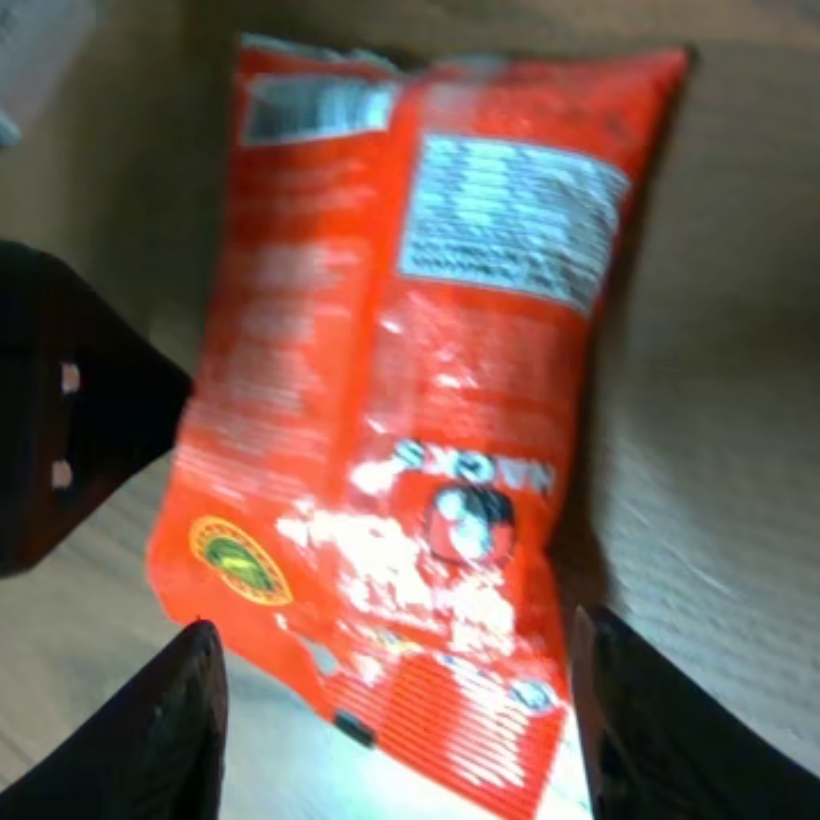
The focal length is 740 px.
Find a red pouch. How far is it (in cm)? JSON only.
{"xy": [436, 183], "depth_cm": 15.1}
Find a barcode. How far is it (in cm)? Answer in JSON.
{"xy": [308, 110], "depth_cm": 17.3}
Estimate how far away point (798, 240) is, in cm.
15.5
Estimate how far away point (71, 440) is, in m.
0.156
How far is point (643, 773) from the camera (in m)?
0.071
